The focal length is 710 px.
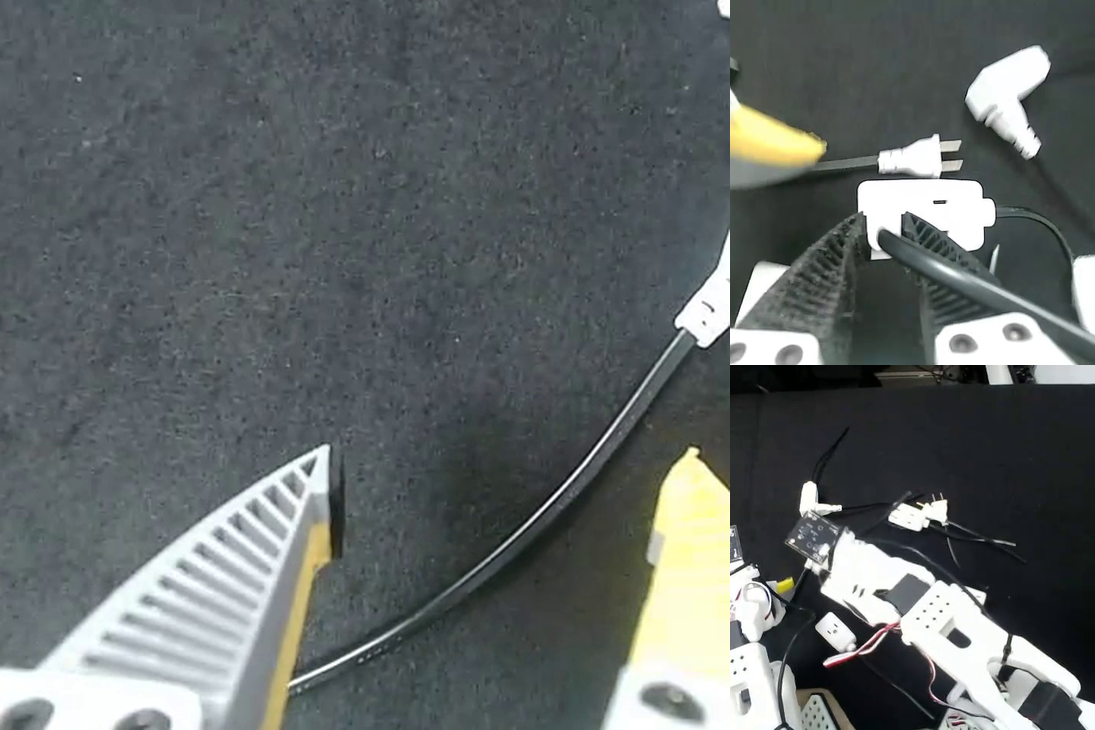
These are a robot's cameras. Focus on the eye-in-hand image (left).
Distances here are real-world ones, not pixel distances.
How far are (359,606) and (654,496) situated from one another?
0.232 feet

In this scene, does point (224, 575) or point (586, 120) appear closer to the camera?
point (224, 575)

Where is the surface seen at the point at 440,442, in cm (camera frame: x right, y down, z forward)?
(1.7, 1.8, 16.5)

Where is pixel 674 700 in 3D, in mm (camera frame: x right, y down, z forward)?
(30, 32, 69)

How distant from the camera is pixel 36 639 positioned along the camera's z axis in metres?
0.166

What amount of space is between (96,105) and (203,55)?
2.9cm

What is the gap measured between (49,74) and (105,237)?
4.4 centimetres

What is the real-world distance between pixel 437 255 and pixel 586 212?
36 millimetres

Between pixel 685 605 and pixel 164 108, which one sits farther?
pixel 164 108

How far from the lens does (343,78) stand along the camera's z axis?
0.175 meters

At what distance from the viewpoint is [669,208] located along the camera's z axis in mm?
168

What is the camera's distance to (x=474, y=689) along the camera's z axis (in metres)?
0.160

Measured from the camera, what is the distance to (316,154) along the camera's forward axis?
0.569 feet

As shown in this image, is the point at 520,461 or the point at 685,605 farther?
the point at 520,461

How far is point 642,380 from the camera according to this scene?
0.538ft

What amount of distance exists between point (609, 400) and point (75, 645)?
12.3 centimetres

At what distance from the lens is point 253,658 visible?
0.084 metres

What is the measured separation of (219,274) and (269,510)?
8.0 centimetres

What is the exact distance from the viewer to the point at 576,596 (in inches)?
6.31

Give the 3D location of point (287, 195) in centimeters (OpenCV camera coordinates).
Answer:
(-1.9, -4.1, 17.3)

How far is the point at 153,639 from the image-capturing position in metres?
0.084
